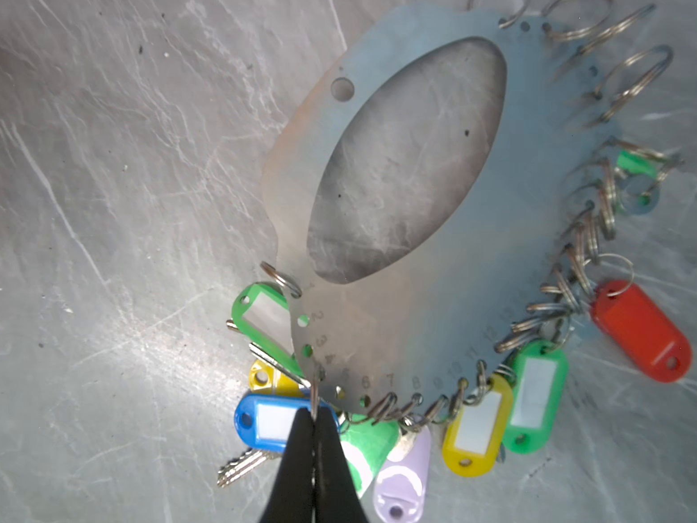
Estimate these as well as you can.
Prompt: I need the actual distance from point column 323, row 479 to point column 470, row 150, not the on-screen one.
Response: About 130 millimetres.

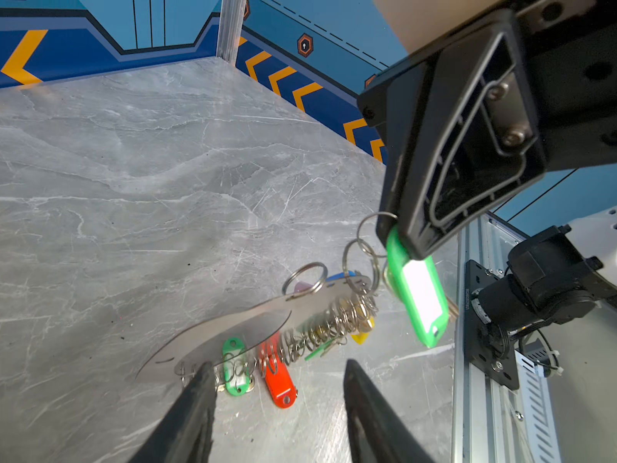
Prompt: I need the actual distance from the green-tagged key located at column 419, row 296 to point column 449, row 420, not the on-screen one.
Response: About 287 millimetres.

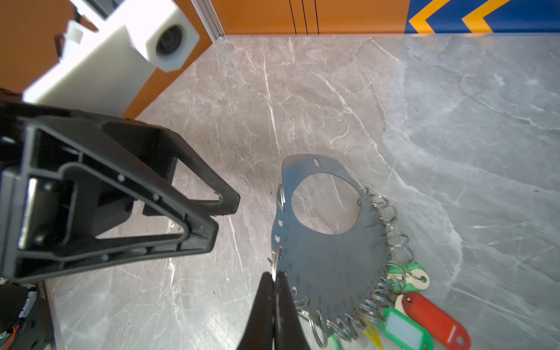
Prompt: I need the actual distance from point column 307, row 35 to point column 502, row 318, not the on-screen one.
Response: About 562 millimetres.

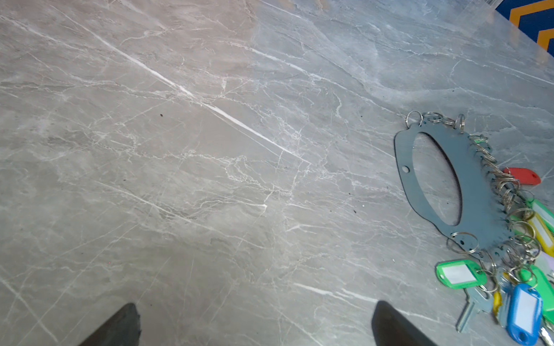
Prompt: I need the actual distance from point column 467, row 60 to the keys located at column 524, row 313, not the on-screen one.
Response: About 385 millimetres.

